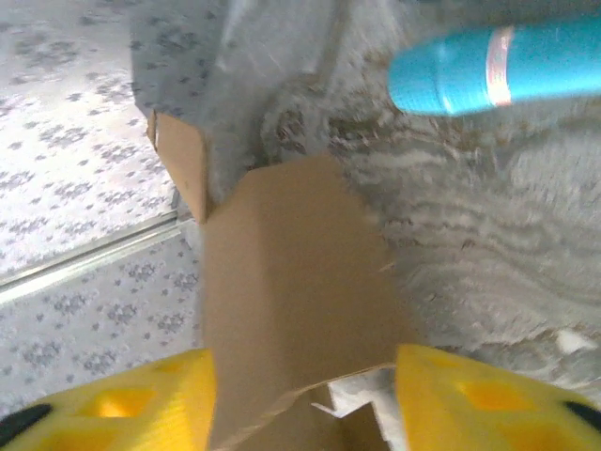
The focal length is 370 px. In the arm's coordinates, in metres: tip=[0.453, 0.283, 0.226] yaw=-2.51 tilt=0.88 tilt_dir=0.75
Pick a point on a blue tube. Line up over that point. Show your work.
Blue tube: pixel (498, 67)
Where the gripper would land: (580, 165)
Error right in the image ≈ -0.040 m
Error up in the image ≈ 0.053 m
Image right, in the arm's axes = (cos(yaw), sin(yaw)) = (cos(-2.51), sin(-2.51)) = (-0.807, -0.590)
Image up, in the arm's axes = (-sin(yaw), cos(yaw)) = (0.590, -0.807)
Move = error right × image right + error up × image up = -0.040 × (-0.807, -0.590) + 0.053 × (0.590, -0.807) = (0.064, -0.019) m
Target = tip + move = (0.453, 0.283) + (0.064, -0.019) = (0.517, 0.264) m
Length of the move = √(0.064² + (-0.019)²) = 0.067 m
Lined up before moving (within 0.02 m)? 0.067 ≥ 0.02, so no
